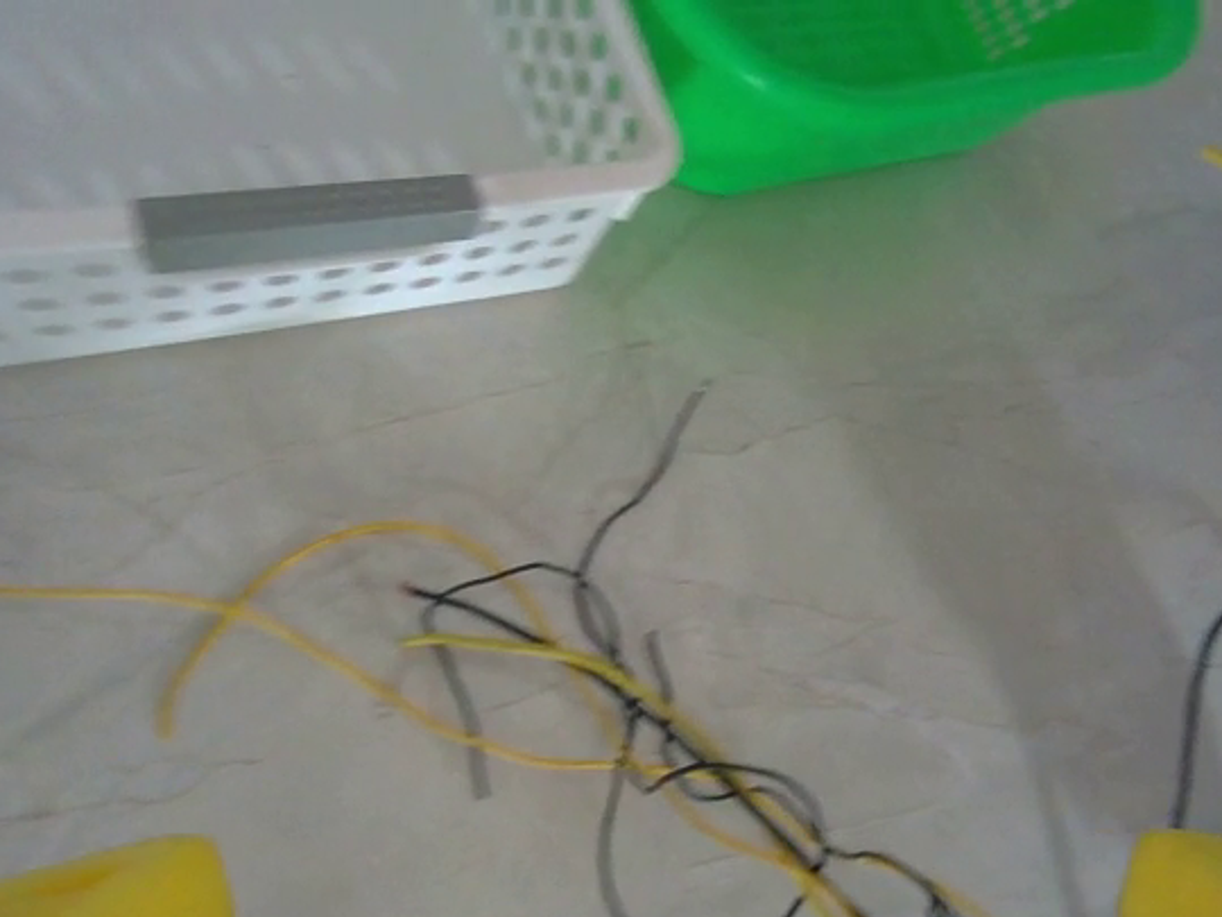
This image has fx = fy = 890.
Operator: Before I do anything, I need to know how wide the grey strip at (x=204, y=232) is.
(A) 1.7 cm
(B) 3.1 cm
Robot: (A)
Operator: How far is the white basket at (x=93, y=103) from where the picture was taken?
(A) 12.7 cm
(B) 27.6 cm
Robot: (B)
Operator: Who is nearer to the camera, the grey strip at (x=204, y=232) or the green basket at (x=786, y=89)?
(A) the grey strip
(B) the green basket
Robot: (A)
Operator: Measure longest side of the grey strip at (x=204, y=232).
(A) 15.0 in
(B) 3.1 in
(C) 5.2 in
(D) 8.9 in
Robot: (B)
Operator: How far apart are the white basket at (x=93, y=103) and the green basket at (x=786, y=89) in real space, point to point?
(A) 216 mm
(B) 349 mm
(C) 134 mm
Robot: (A)
